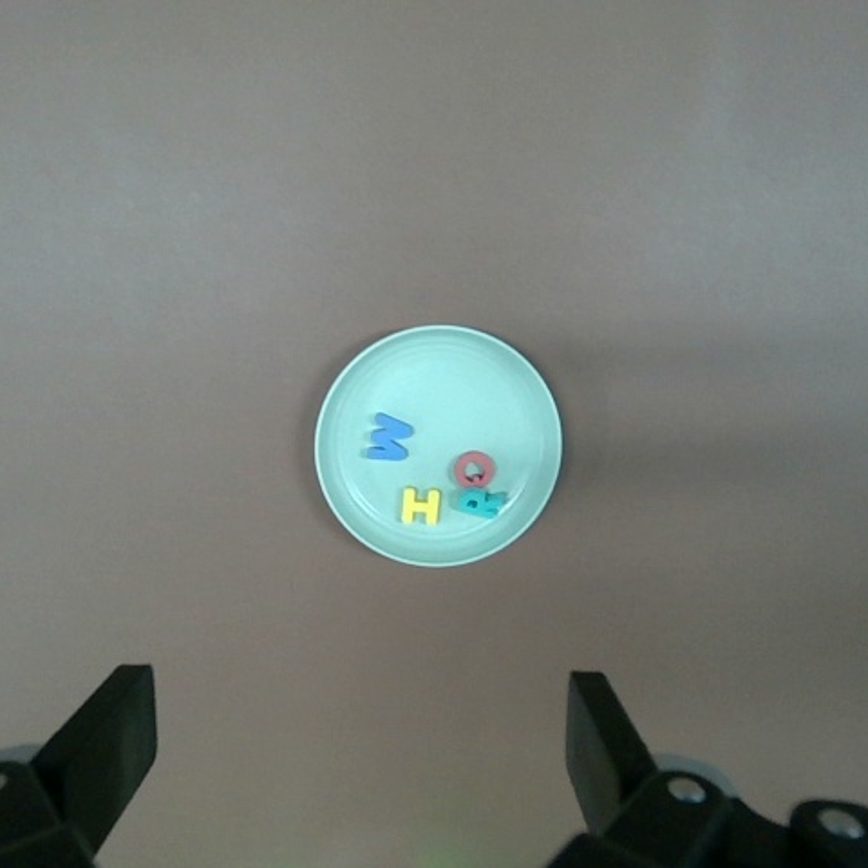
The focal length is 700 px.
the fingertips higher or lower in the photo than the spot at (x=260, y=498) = lower
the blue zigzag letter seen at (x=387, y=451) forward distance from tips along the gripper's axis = 424 millimetres
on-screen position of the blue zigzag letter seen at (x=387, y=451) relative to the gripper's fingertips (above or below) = above
